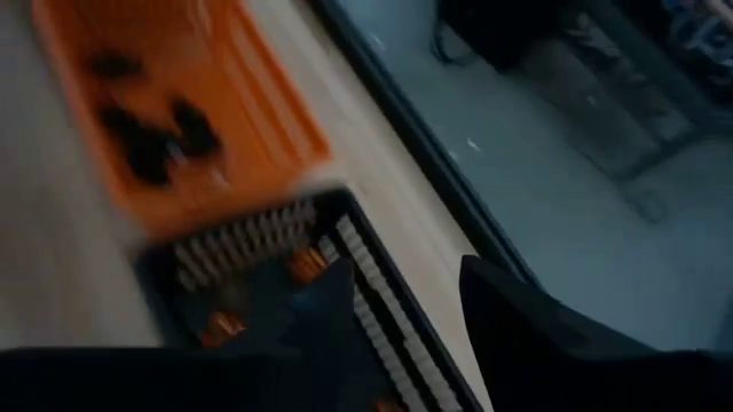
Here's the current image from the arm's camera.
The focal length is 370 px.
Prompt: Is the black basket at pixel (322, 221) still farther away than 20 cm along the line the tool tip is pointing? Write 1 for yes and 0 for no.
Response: 0

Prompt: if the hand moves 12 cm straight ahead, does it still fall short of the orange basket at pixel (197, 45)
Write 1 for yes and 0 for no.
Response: 1

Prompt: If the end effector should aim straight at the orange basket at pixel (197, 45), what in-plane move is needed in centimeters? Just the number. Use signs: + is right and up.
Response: (-13.8, 7.3)

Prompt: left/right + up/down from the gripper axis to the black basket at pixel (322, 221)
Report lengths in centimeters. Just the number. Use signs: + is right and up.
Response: (-3.9, -3.1)

